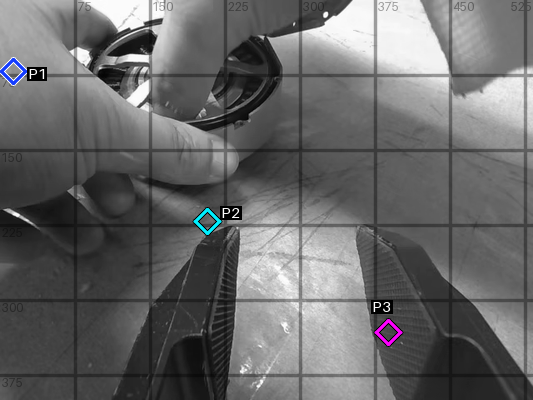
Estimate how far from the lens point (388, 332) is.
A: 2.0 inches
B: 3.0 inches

B

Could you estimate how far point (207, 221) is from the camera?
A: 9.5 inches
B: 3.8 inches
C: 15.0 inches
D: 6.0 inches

D

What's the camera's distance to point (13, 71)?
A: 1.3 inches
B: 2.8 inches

B

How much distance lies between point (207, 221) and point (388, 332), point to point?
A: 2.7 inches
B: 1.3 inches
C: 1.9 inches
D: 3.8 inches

D

